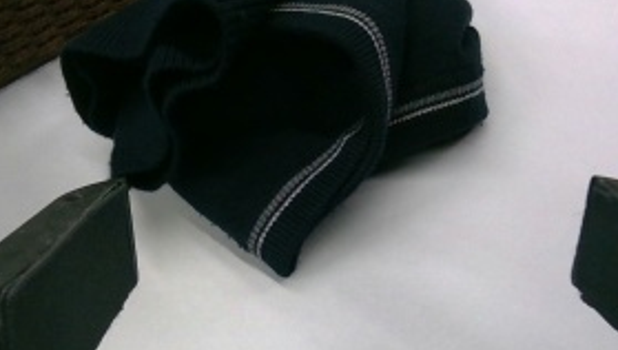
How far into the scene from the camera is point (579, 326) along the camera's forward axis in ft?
0.558

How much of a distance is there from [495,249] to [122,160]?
6.65 inches

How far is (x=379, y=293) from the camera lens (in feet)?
0.640

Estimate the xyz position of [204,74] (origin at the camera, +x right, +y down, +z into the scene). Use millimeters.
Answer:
(-41, -39, 187)

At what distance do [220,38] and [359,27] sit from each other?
5.6 centimetres

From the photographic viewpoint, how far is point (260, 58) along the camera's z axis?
0.222 metres

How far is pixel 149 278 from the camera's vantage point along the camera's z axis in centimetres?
22.4

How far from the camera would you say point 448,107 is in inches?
8.89

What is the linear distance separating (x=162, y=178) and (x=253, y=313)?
0.072 m

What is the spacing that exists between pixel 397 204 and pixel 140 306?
0.124 metres

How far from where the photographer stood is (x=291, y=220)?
0.203 m

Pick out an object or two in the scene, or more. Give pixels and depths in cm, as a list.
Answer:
- garment (284,65): 22.4 cm

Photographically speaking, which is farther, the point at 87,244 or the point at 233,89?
the point at 233,89

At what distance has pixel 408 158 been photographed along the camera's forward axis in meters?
0.245

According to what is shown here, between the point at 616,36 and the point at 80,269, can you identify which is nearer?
the point at 80,269

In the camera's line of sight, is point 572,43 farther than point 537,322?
Yes

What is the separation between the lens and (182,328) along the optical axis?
20.2cm

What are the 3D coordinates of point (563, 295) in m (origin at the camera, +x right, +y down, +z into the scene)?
(0.094, 0.045, 0.179)
